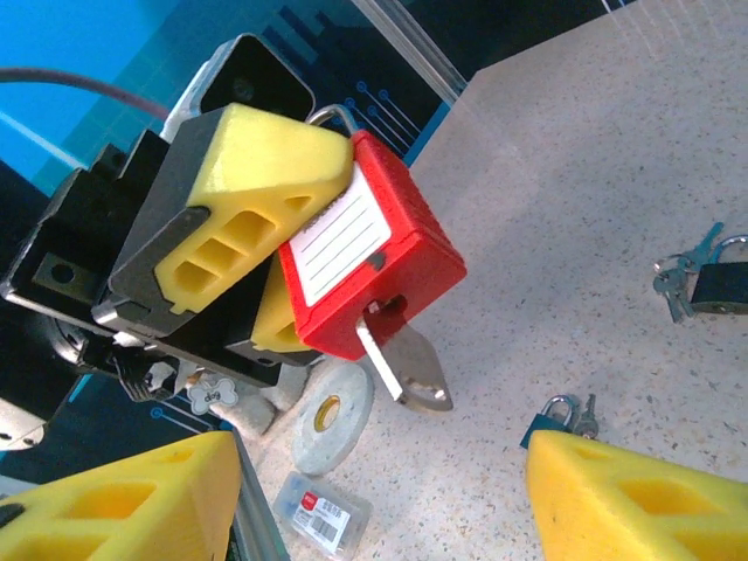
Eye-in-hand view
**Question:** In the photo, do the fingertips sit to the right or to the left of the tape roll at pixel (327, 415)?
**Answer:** right

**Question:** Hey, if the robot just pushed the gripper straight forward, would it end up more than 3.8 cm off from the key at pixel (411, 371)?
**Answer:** no

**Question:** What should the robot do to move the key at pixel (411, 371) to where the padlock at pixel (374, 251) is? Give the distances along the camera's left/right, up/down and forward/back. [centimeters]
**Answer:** 0.8 cm to the left, 2.4 cm up, 0.4 cm forward

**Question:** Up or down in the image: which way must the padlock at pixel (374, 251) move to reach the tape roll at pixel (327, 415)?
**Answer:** down

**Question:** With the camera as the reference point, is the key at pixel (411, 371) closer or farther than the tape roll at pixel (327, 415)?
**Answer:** closer

